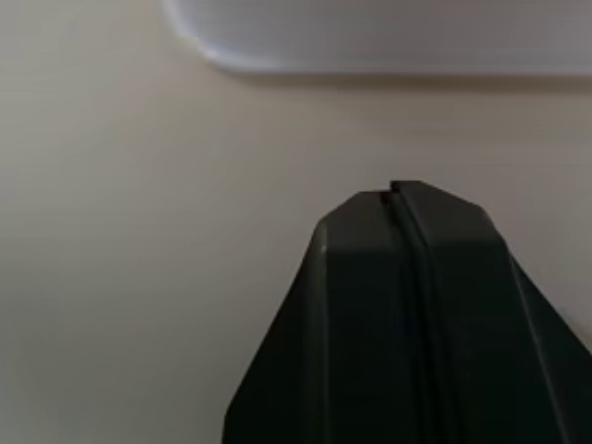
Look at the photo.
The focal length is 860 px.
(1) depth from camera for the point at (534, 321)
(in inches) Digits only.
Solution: 2.7
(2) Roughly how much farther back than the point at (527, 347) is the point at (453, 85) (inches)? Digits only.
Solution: 1.8
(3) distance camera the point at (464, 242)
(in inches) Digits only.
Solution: 2.9
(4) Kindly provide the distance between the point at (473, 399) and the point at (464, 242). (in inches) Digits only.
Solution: 0.6
